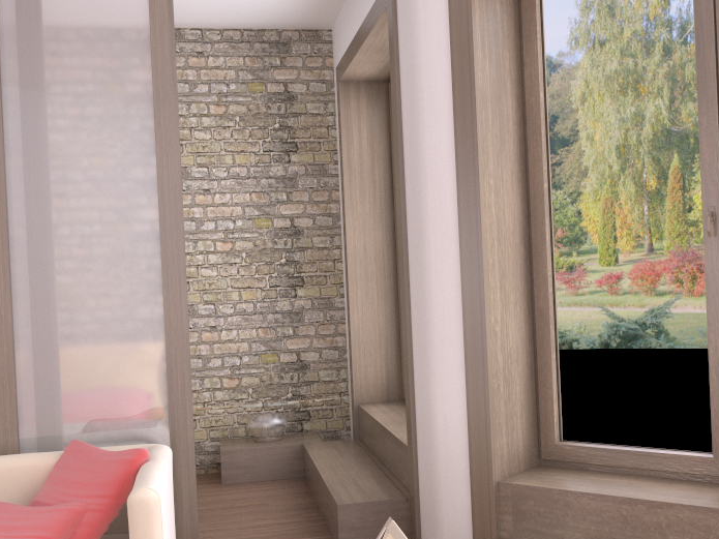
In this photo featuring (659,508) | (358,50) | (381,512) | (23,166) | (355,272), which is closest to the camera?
(659,508)

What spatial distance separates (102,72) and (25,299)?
3.26 feet

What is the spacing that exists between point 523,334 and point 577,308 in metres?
0.27

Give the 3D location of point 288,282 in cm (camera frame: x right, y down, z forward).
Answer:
(-53, 10, 685)

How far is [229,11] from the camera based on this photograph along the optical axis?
21.0 ft

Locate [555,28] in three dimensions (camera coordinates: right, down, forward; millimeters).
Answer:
(873, -1076, 4067)

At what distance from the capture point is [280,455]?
6.38 m

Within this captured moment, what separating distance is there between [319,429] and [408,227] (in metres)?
2.76

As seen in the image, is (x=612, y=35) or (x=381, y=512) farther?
(x=381, y=512)

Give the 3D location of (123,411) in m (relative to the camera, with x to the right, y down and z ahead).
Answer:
(-0.99, 0.60, 3.90)

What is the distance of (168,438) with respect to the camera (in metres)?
3.93

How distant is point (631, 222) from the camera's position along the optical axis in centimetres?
385

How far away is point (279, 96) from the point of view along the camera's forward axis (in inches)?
270

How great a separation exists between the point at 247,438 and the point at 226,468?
449mm

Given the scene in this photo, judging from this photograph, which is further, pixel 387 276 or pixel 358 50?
pixel 387 276

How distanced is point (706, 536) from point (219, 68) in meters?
4.84

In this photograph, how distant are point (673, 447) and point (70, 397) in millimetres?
2517

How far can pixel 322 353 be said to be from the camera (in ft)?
22.6

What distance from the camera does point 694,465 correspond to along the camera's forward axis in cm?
368

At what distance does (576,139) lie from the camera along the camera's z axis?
13.2 ft

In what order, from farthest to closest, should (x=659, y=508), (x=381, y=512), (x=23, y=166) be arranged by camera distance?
(x=381, y=512) → (x=23, y=166) → (x=659, y=508)

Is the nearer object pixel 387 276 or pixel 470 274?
pixel 470 274

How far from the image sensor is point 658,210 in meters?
3.77
